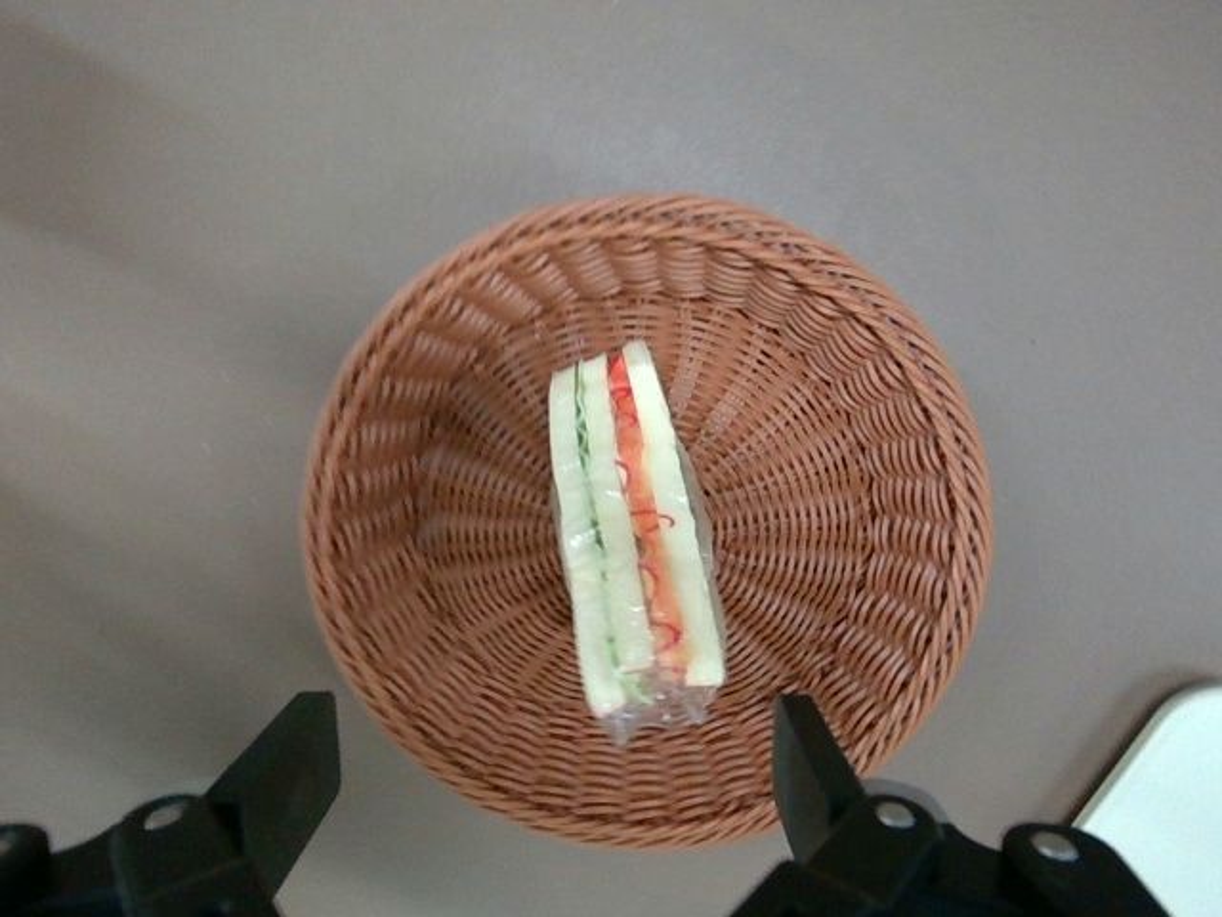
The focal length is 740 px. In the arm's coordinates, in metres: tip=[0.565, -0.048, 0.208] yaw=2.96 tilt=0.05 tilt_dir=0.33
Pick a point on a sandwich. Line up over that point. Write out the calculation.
Sandwich: at (634, 539)
Spot straight below the gripper: (594, 554)
Gap right in the image ~ 0.015 m
Gap up in the image ~ 0.006 m
Image right, in the arm's axes = (cos(yaw), sin(yaw)) = (cos(2.96), sin(2.96)) = (-0.984, 0.181)
Image up, in the arm's axes = (-sin(yaw), cos(yaw)) = (-0.181, -0.984)
Move = gap right * image right + gap up * image up = 0.015 * (-0.984, 0.181) + 0.006 * (-0.181, -0.984) = (-0.016, -0.003) m
New position = tip + move = (0.565, -0.048) + (-0.016, -0.003) = (0.549, -0.051) m
Length of the move = sqrt((-0.016)**2 + (-0.003)**2) = 0.016 m
Lined up before the move (within 0.02 m)? 0.016 < 0.02, so yes
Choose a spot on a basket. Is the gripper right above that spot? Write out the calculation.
Basket: at (841, 554)
Spot straight below the gripper: (594, 554)
Gap right in the image ~ 0.112 m
Gap up in the image ~ -0.027 m
Image right, in the arm's axes = (cos(yaw), sin(yaw)) = (cos(2.96), sin(2.96)) = (-0.984, 0.181)
Image up, in the arm's axes = (-sin(yaw), cos(yaw)) = (-0.181, -0.984)
Move = gap right * image right + gap up * image up = 0.112 * (-0.984, 0.181) + (-0.027) * (-0.181, -0.984) = (-0.105, 0.047) m
New position = tip + move = (0.565, -0.048) + (-0.105, 0.047) = (0.460, -0.001) m
Length of the move = sqrt((-0.105)**2 + 0.047**2) = 0.115 m
Lined up (within 0.02 m)? 0.115 >= 0.02, so no
